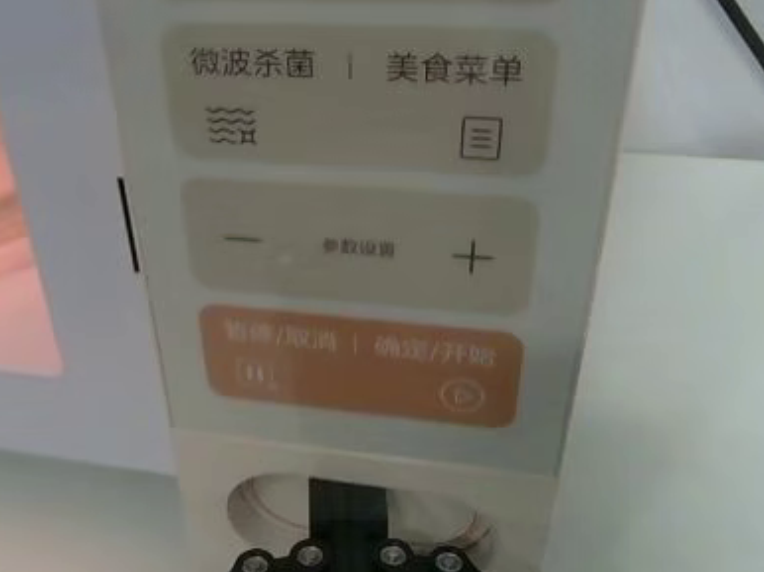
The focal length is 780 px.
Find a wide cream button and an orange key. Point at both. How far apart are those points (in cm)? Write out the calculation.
Wide cream button: pixel (466, 521), depth ≈ 16.0 cm
Orange key: pixel (357, 369), depth ≈ 14.4 cm
Gap in the image plane ≈ 4.2 cm
Depth gap = 16.0 − 14.4 = 1.6 cm
Straight-line distance = √(gap in the image plane² + depth gap²) = √(4.2² + 1.6²) = 4.5 cm
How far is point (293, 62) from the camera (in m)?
0.116
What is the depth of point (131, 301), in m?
0.151
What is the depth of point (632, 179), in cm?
39.2
